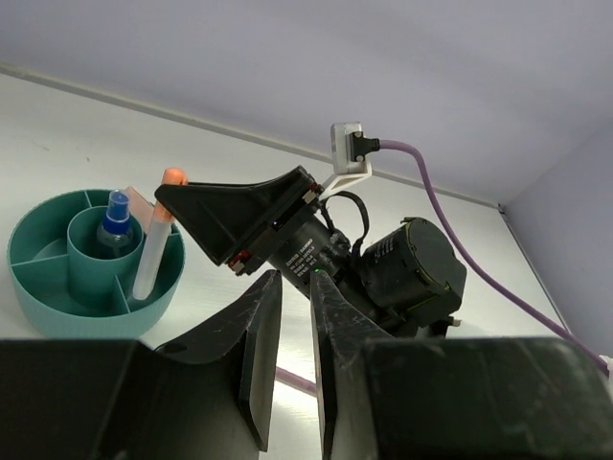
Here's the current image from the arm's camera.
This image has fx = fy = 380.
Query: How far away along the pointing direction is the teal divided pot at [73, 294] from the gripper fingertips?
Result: Looking down the gripper's axis, the fingertips are behind the teal divided pot by 4.0 inches.
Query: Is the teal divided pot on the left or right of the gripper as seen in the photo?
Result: Measured against the claw, the teal divided pot lies left.
